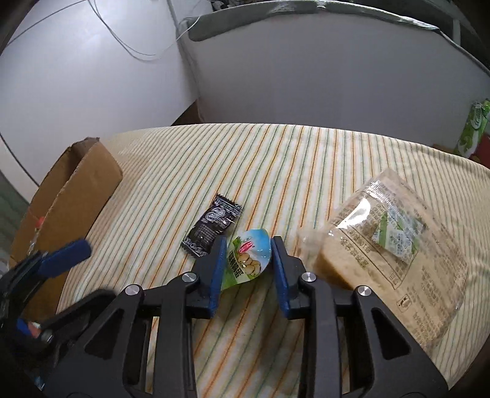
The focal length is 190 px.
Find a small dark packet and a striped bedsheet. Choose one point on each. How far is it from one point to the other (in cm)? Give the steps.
Small dark packet: at (223, 212), depth ≈ 13.8 cm
Striped bedsheet: at (288, 176), depth ≈ 15.6 cm
Gap in the image plane ≈ 5.9 cm
Depth gap = 15.6 − 13.8 = 1.8 cm
Distance = √(gap in the image plane² + depth gap²) = √(5.9² + 1.8²) = 6.2 cm
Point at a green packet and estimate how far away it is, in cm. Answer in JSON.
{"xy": [249, 250], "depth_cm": 10.5}
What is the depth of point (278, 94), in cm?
57.1
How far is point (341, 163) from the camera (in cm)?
15.2
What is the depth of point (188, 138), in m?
0.223
